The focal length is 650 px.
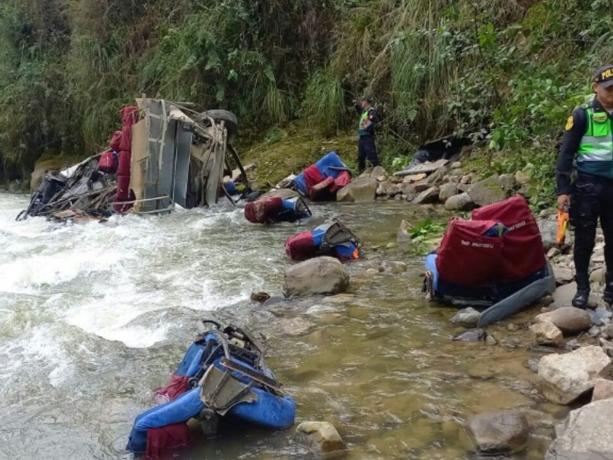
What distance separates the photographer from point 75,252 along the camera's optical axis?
784 centimetres

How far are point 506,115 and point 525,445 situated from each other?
16.1 ft

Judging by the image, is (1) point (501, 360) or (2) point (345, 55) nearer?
(1) point (501, 360)

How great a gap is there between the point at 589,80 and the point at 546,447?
185 inches

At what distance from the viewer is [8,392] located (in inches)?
156

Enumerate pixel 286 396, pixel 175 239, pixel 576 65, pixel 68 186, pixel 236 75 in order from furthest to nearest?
1. pixel 236 75
2. pixel 68 186
3. pixel 175 239
4. pixel 576 65
5. pixel 286 396

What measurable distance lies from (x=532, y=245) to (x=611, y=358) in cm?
111

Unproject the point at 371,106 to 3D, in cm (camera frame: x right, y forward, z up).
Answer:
(116, 1159, 221)

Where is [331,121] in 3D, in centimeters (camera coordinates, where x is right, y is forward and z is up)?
(51, 1317, 221)

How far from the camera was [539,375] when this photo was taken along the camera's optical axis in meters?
3.43

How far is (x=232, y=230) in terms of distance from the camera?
872 centimetres

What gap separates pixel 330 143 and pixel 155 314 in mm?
8195

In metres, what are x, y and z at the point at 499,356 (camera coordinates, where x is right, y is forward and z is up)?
(1.17, 3.88, -0.77)

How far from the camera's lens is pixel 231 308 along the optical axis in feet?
17.6

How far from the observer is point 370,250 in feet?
23.2

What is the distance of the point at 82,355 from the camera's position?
4514mm

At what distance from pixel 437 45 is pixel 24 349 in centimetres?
760

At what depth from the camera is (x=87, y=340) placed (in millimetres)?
4783

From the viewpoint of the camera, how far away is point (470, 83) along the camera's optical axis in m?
8.29

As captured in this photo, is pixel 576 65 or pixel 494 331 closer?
pixel 494 331

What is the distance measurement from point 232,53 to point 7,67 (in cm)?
834

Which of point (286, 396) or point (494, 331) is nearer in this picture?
point (286, 396)

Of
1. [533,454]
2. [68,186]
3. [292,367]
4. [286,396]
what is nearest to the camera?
[533,454]
